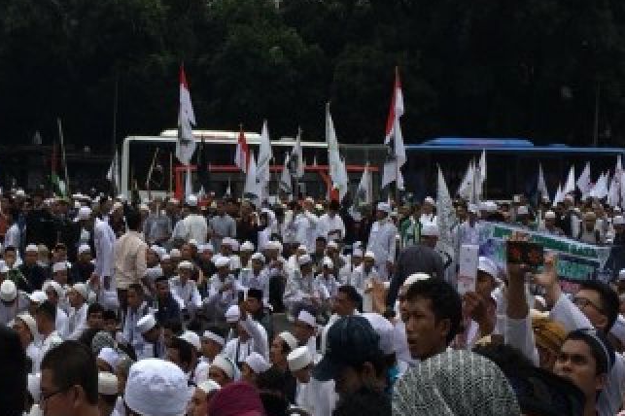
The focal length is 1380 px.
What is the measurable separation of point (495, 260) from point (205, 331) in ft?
12.9

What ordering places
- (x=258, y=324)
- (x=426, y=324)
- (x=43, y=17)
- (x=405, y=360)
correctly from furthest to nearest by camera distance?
(x=43, y=17)
(x=258, y=324)
(x=405, y=360)
(x=426, y=324)

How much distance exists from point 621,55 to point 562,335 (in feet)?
114

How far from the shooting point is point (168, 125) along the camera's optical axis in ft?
129

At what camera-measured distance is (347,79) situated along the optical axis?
37.6 m

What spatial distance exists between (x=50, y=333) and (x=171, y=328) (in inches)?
53.7

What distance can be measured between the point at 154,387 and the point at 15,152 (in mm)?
35052

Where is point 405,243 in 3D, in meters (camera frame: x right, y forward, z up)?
(1.40, 21.05, -0.54)

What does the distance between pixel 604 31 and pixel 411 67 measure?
533 cm

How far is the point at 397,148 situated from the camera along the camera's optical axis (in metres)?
20.6

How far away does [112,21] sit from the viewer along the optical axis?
3645 centimetres

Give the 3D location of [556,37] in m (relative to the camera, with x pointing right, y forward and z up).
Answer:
(6.74, 39.00, 4.73)

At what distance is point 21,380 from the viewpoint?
11.3 feet

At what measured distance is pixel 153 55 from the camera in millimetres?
37611

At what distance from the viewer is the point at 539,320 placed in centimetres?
598

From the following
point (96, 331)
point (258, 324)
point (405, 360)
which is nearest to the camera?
point (405, 360)

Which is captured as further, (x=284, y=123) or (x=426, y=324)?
(x=284, y=123)

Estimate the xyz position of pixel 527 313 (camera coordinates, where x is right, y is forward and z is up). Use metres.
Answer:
(0.82, 5.35, -0.40)

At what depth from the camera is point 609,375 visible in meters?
5.41

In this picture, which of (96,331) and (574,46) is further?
(574,46)

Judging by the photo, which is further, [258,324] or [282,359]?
[258,324]

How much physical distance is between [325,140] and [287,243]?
1721 cm

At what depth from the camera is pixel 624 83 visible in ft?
135
